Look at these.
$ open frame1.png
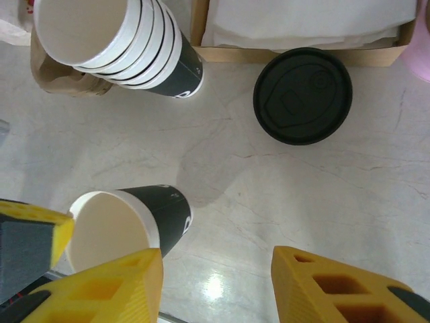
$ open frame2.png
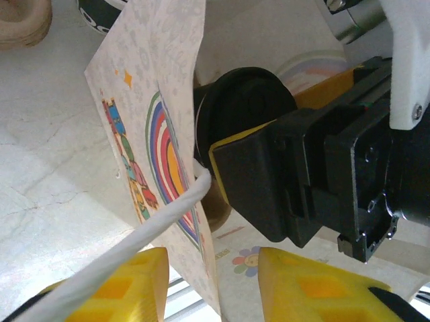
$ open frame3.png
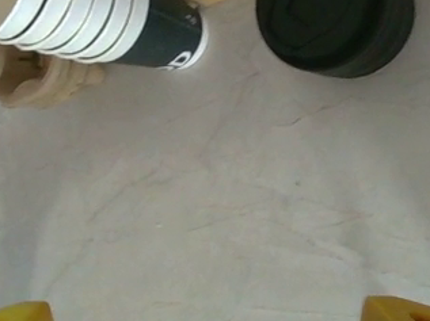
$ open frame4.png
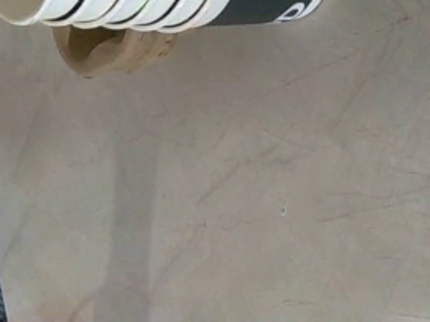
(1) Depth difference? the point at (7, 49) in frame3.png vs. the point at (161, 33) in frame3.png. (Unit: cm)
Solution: 10.7 cm.
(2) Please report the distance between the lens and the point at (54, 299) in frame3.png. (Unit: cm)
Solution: 56.1 cm.
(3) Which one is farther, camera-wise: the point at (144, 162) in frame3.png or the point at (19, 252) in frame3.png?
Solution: The point at (19, 252) in frame3.png.
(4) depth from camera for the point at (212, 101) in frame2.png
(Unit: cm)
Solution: 16.6 cm.
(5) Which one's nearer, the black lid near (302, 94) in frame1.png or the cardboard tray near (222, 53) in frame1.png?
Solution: The black lid.
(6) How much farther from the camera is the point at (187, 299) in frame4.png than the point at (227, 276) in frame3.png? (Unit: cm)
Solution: 9.0 cm.
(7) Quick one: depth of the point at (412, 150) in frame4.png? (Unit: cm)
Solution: 35.9 cm.
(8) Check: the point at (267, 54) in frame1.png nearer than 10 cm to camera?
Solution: Nope.
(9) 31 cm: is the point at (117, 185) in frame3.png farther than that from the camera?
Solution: Yep.
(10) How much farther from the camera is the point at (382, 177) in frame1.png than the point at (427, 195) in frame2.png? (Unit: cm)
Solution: 18.8 cm.
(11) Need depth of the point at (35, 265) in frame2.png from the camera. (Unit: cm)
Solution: 27.5 cm.
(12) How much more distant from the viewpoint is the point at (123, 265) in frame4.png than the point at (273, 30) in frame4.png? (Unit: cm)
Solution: 17.0 cm.
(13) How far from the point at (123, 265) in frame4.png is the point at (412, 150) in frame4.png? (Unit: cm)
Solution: 33.7 cm.
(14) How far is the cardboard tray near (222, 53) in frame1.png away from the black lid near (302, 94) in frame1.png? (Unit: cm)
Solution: 11.6 cm.
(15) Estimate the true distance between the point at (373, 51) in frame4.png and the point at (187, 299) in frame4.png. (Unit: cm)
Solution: 28.1 cm.
